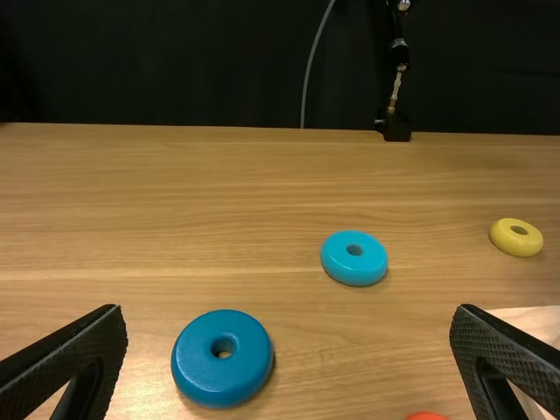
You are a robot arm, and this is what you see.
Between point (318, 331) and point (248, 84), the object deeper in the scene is point (248, 84).
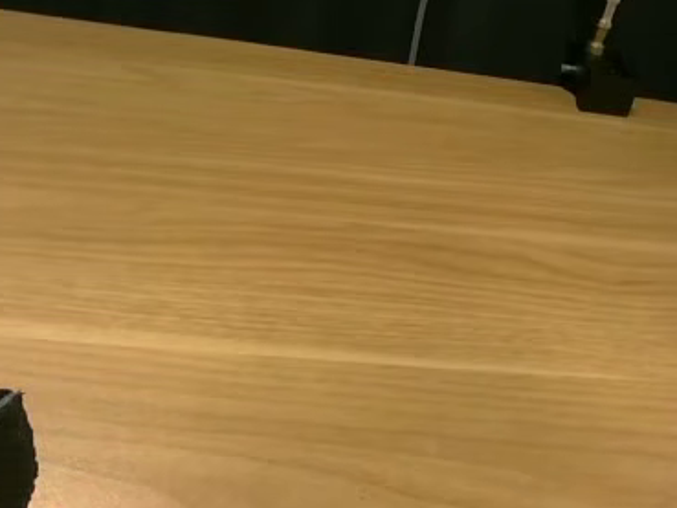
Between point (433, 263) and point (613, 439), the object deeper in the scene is point (433, 263).
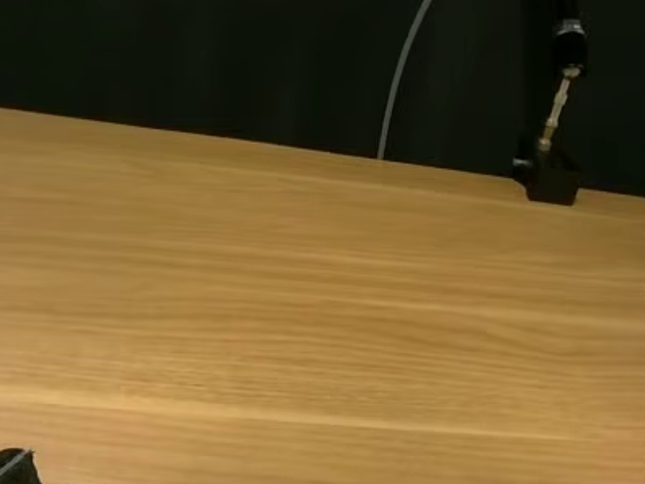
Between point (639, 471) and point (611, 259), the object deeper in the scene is point (611, 259).
